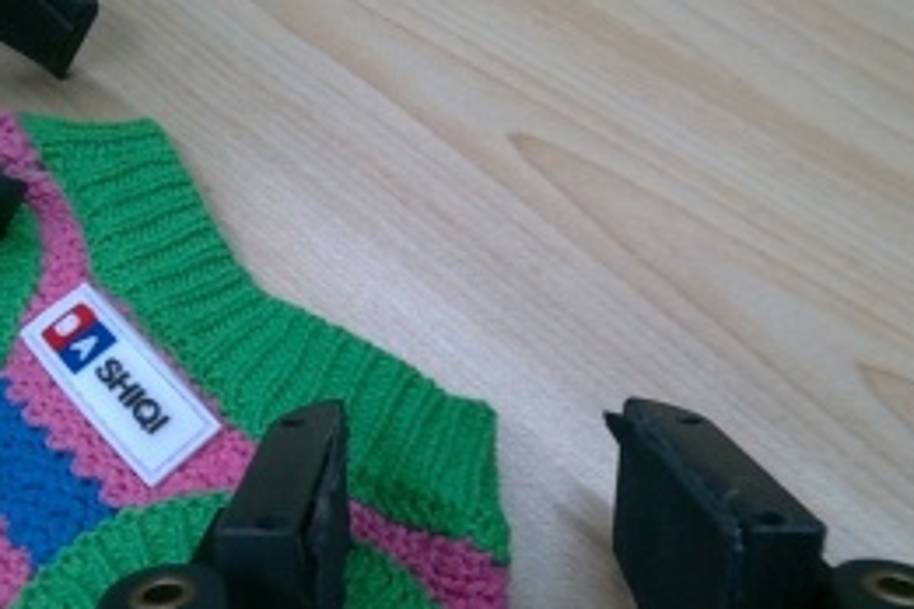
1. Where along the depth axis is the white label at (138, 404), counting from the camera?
I'd say 0.120m.
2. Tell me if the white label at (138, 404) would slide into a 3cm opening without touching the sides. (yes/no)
yes
